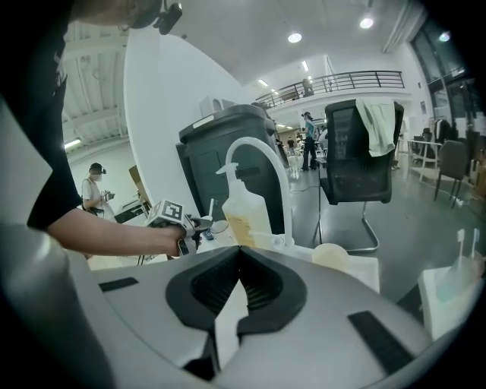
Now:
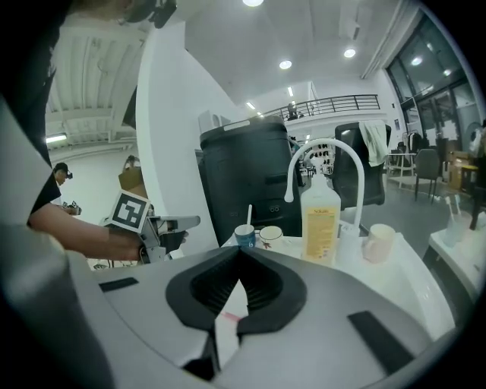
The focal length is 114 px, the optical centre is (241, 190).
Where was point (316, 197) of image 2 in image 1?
[231, 204]
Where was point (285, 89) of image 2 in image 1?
[298, 63]
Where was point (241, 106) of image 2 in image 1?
[250, 85]
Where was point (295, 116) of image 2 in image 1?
[311, 92]
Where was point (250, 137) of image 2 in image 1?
[221, 130]
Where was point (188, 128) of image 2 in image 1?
[169, 128]
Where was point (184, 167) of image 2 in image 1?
[167, 165]
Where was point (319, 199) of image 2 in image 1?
[233, 206]
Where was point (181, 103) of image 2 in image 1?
[160, 106]
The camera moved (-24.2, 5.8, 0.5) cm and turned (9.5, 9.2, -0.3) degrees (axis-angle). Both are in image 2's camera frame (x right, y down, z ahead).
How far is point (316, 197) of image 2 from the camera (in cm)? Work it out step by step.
Match in image 1: (231, 204)
Lens distortion: too large to triangulate
Estimated depth ≈ 24.6 cm
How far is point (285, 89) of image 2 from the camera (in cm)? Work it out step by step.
Match in image 1: (298, 63)
Lens distortion: too large to triangulate
Estimated depth ≈ 412.9 cm
